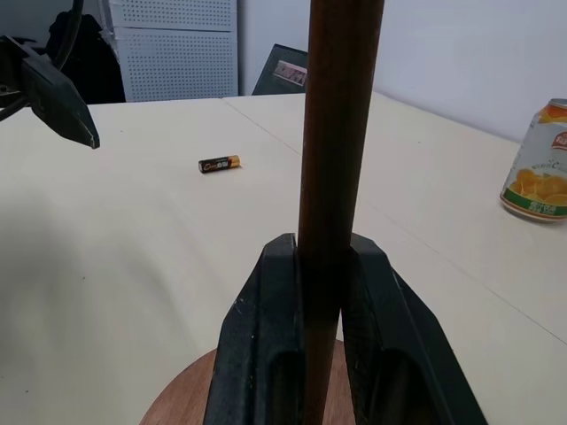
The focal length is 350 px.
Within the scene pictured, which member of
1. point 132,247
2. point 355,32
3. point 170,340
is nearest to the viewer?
point 355,32

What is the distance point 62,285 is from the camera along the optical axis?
25.2 cm

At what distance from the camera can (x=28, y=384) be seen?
0.190 meters

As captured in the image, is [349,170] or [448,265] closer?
[349,170]

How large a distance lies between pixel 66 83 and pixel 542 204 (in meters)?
0.443

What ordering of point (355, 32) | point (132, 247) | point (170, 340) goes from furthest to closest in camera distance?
point (132, 247) > point (170, 340) > point (355, 32)

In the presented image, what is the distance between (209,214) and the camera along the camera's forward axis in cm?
34.4

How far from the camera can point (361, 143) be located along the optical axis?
7.2 centimetres

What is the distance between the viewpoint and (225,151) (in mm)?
484

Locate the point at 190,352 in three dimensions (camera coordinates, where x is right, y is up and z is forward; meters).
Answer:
(-0.054, -0.086, 0.213)

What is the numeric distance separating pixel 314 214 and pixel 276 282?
0.017 metres

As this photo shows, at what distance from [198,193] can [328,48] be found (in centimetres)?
33.0

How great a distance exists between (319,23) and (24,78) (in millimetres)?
186

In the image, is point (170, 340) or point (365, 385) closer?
point (365, 385)

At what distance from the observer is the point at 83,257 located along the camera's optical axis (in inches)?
10.97

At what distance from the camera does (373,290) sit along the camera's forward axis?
0.068 metres

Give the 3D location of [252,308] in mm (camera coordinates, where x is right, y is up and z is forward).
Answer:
(-5, -18, 67)

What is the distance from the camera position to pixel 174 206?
1.158 feet

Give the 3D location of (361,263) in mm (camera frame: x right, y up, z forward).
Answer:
(18, -11, 76)

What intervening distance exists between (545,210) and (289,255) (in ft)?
1.353

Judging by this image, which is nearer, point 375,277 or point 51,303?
point 375,277

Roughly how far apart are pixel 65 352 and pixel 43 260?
98mm

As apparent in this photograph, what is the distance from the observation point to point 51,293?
244mm
